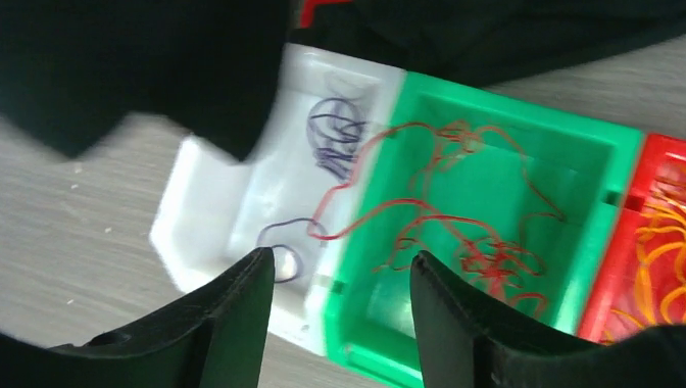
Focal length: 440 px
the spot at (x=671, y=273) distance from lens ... 25.3 centimetres
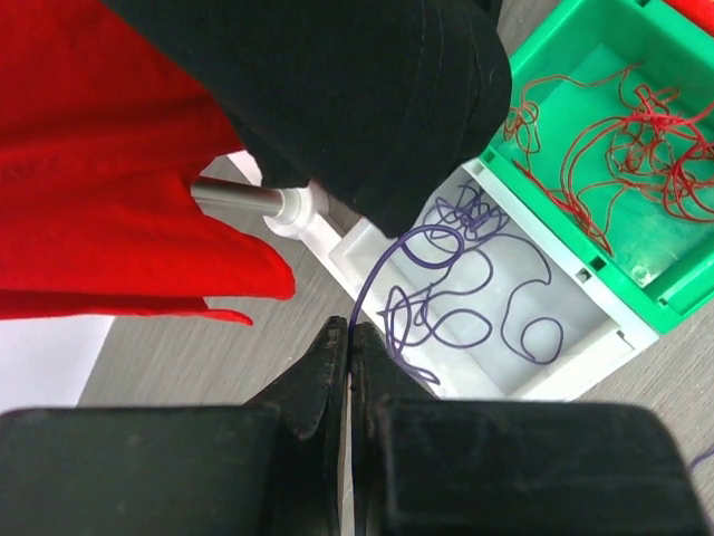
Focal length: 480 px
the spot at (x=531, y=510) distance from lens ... 3.0 centimetres
